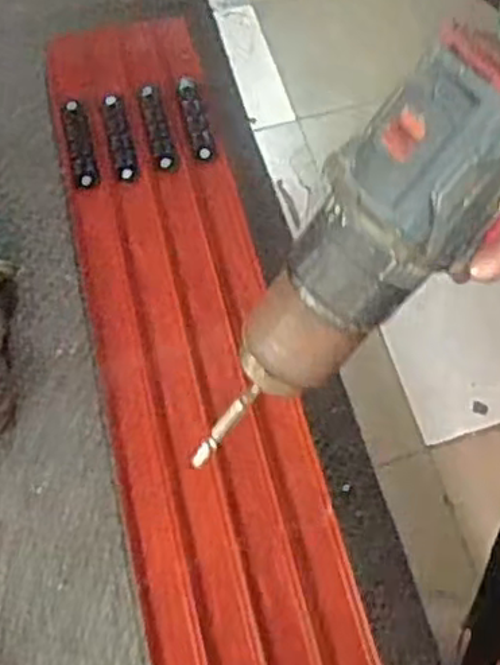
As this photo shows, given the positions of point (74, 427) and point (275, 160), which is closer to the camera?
point (74, 427)

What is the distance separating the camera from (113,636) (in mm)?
489

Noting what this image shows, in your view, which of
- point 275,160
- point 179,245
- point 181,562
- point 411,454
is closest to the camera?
point 181,562

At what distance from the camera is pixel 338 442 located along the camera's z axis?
52.3 cm

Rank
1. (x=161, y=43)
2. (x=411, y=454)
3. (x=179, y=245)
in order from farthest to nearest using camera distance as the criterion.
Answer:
(x=411, y=454) > (x=161, y=43) > (x=179, y=245)

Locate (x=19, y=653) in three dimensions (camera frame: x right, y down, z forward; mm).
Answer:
(-119, 165, 486)

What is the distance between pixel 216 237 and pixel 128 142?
99mm

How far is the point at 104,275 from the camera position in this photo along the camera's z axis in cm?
57.2

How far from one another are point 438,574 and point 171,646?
1.095 metres

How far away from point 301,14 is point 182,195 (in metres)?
1.665

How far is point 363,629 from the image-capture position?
0.478m

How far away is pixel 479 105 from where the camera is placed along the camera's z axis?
0.269 m

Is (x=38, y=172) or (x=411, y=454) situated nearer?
(x=38, y=172)

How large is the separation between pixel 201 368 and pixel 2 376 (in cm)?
12.0

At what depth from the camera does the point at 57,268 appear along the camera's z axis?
0.590 m

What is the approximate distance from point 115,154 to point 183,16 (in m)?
0.160

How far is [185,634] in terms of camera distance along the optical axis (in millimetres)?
484

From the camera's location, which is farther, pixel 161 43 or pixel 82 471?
pixel 161 43

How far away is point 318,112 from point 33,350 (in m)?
1.473

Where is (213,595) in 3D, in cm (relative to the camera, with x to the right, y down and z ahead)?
(-1.8, 14.0, 49.1)

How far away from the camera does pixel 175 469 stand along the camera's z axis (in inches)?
20.35

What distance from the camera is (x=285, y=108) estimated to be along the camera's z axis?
6.253ft

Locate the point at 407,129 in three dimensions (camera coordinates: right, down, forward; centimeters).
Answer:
(5.3, -6.9, 28.1)
